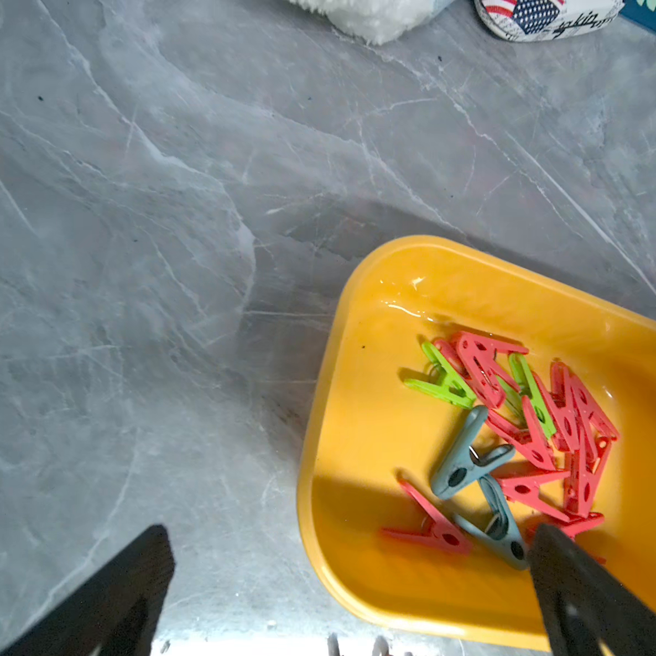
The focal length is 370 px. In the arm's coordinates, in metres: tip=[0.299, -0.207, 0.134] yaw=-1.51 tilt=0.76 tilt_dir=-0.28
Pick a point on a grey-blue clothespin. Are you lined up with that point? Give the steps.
Grey-blue clothespin: at (462, 466)
Where the gripper would land if lowered vertically: (316, 504)
Gap right in the image ≈ 0.097 m
Gap up in the image ≈ 0.007 m
Image right, in the arm's axes = (cos(yaw), sin(yaw)) = (cos(-1.51), sin(-1.51)) = (0.061, -0.998)
Image up, in the arm's axes = (-sin(yaw), cos(yaw)) = (0.998, 0.061)
Move = gap right * image right + gap up * image up = 0.097 * (0.061, -0.998) + 0.007 * (0.998, 0.061) = (0.013, -0.096) m
Target = tip + move = (0.299, -0.207) + (0.013, -0.096) = (0.312, -0.303) m
Distance to move = sqrt(0.013^2 + (-0.096)^2) = 0.097 m
Lined up (within 0.02 m)? 0.097 >= 0.02, so no
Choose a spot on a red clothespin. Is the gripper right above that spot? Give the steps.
Red clothespin: at (477, 349)
Where the gripper would land if lowered vertically: (316, 504)
Gap right in the image ≈ 0.107 m
Gap up in the image ≈ 0.073 m
Image right, in the arm's axes = (cos(yaw), sin(yaw)) = (cos(-1.51), sin(-1.51)) = (0.061, -0.998)
Image up, in the arm's axes = (-sin(yaw), cos(yaw)) = (0.998, 0.061)
Move = gap right * image right + gap up * image up = 0.107 * (0.061, -0.998) + 0.073 * (0.998, 0.061) = (0.079, -0.102) m
Target = tip + move = (0.299, -0.207) + (0.079, -0.102) = (0.378, -0.309) m
Distance to move = sqrt(0.079^2 + (-0.102)^2) = 0.129 m
Lined up (within 0.02 m)? 0.129 >= 0.02, so no
